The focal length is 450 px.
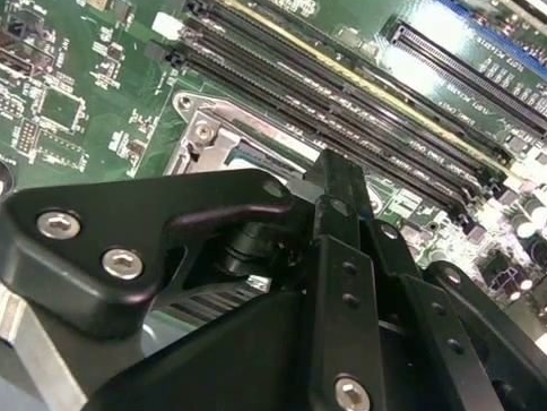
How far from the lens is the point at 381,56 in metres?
0.175

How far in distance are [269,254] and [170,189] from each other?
3.1 cm

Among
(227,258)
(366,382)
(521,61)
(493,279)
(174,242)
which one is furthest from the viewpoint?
(493,279)

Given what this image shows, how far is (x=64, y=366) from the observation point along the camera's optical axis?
2.57 inches

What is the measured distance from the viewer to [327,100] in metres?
0.184

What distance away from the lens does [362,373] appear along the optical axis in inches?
2.64

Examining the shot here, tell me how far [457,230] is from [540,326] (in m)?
0.061

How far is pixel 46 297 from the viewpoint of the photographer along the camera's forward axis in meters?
0.070

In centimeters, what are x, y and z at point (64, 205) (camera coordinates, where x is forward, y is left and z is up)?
(7.7, 3.5, 0.0)

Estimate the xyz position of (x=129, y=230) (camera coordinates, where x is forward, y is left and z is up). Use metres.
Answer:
(0.079, 0.025, -0.004)

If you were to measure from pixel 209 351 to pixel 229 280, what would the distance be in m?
0.041

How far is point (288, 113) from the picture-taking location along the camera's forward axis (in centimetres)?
18.7

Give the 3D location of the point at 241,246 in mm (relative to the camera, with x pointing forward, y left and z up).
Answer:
(108, 7, -10)

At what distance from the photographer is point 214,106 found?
19.0 cm

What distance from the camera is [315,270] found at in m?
0.089

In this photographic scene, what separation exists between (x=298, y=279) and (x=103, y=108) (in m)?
0.139

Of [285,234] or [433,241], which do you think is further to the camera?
[433,241]

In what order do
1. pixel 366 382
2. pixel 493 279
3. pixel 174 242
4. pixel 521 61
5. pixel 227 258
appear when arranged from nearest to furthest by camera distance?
pixel 366 382 → pixel 174 242 → pixel 227 258 → pixel 521 61 → pixel 493 279

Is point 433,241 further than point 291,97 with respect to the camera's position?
Yes

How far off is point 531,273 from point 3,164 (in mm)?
262

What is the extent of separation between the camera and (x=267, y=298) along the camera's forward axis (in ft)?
0.280

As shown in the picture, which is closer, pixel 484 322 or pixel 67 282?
pixel 67 282

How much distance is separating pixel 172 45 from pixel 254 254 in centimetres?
9.9
